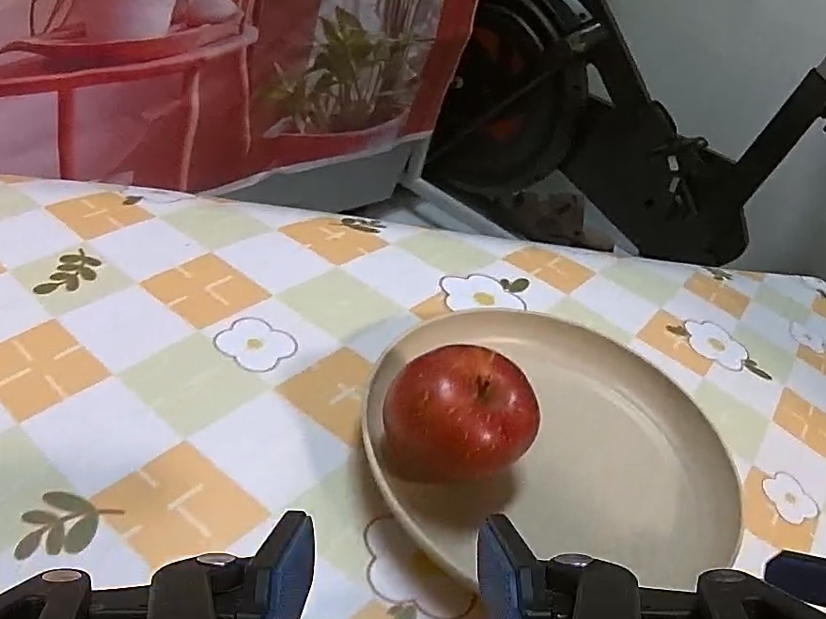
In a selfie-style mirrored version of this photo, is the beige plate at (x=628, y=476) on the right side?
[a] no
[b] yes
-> [a] no
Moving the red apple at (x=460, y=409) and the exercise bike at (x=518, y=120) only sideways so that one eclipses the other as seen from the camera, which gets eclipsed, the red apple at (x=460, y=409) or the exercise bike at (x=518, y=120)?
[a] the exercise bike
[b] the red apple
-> [a] the exercise bike
